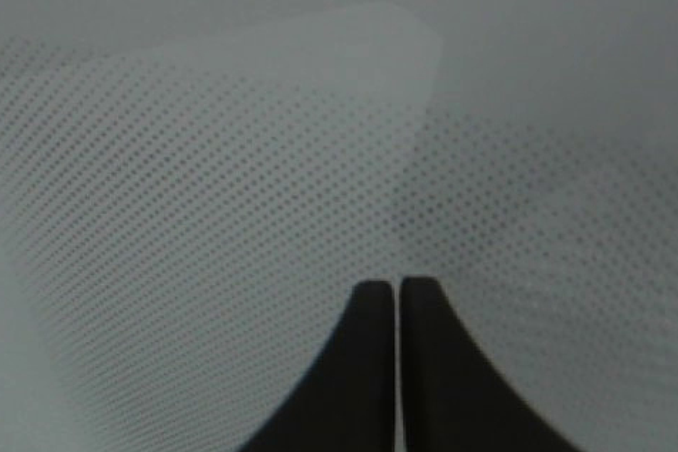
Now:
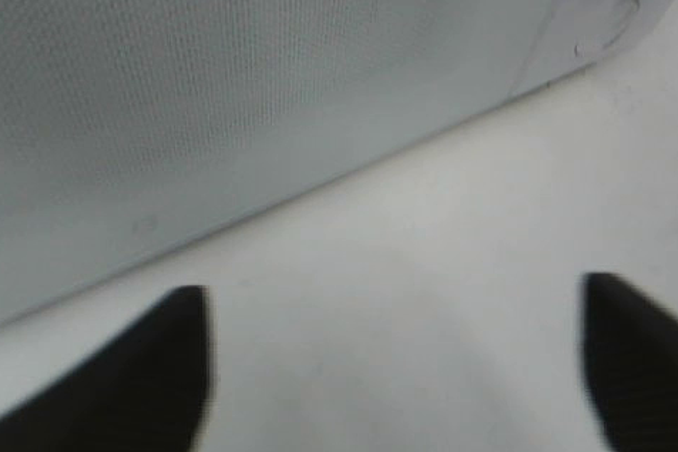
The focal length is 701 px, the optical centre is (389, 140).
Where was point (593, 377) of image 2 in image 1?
on the gripper
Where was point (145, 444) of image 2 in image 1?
on the gripper
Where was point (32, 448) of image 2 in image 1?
on the gripper
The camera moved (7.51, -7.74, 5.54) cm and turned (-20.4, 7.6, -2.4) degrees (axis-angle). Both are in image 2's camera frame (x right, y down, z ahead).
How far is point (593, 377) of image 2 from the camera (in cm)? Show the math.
Same point in image 1: it moves with the camera, so can't triangulate
Estimated depth ≈ 11.6 cm
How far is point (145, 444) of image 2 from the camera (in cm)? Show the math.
Same point in image 1: it moves with the camera, so can't triangulate
Estimated depth ≈ 9.4 cm
